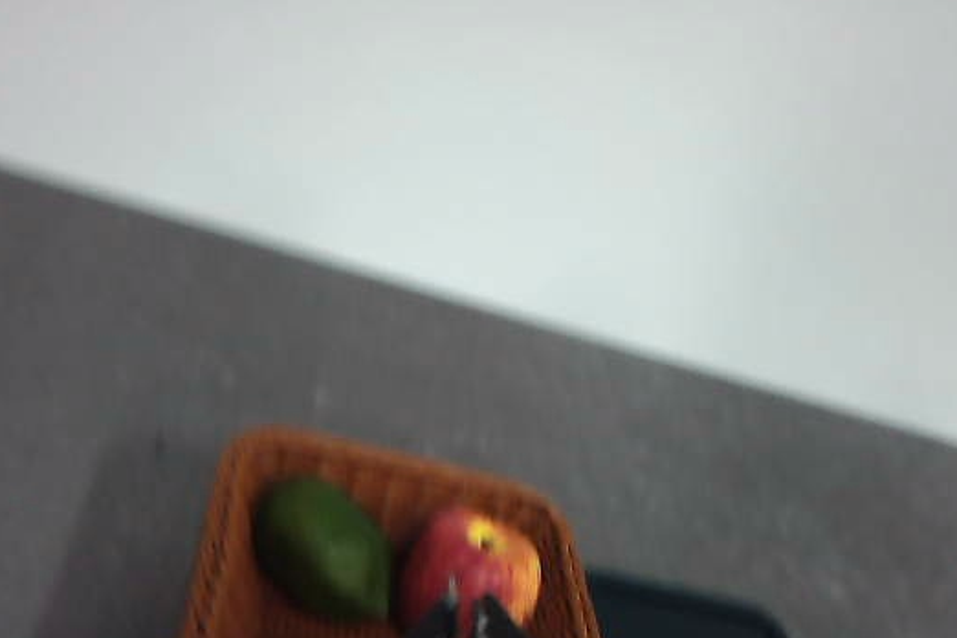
Would a person facing the camera need to reach to their right to get the green fruit at (321, 547)?
=> yes
Which side should I shove the green fruit at (321, 547) from, right or left, so it slides out of the frame across the closer side edge?
=> right
